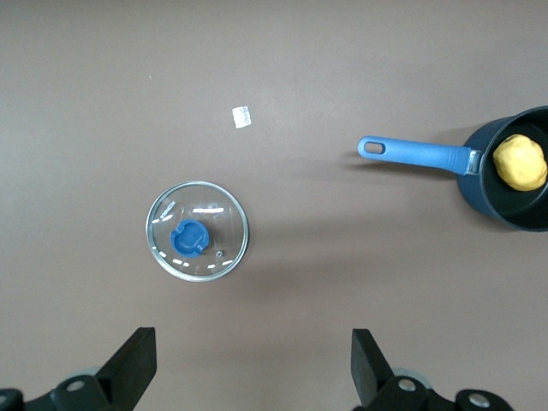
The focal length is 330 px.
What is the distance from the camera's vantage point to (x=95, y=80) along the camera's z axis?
1.736 feet

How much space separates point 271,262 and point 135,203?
9.87 inches

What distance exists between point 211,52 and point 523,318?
2.224ft

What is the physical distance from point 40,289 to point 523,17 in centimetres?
90.5

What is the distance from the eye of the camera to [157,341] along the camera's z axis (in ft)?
1.954

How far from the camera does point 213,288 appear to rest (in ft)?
1.891

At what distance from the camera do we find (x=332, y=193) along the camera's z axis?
1.779ft

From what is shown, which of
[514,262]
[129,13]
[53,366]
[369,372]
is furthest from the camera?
[53,366]

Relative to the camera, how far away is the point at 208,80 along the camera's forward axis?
1.714 ft

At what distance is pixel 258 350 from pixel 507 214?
1.544ft

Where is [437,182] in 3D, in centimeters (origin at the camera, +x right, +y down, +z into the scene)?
(26.1, -4.3, 53.3)

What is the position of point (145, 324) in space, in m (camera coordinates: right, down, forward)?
(-0.236, 0.208, 0.592)

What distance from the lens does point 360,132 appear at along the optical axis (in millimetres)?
526

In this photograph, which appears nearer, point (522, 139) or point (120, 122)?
point (522, 139)

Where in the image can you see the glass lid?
(197,231)

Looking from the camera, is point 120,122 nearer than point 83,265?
Yes

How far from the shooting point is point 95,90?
532 millimetres

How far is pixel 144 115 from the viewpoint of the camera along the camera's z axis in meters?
0.535
